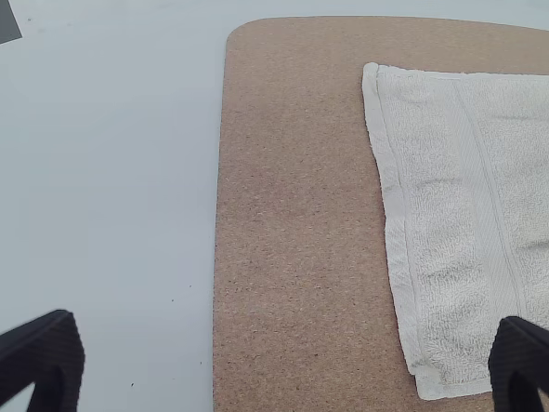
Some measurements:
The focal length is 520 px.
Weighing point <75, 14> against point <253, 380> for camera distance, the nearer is point <253, 380>.
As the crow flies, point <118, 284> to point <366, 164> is 19 centimeters.
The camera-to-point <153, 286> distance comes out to 32 centimeters.
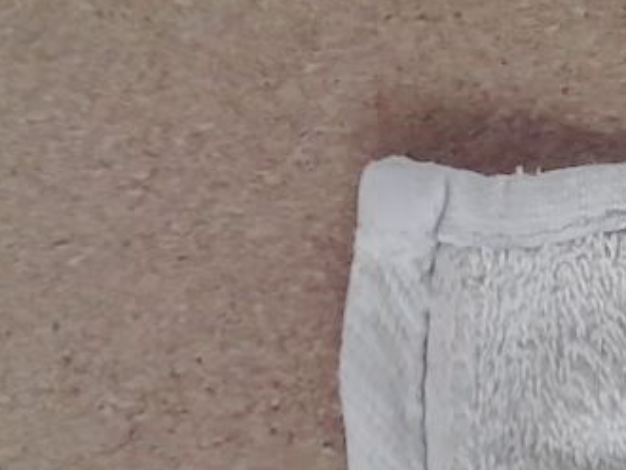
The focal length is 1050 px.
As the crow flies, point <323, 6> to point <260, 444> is 7 centimeters.
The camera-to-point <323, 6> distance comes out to 16 centimeters.
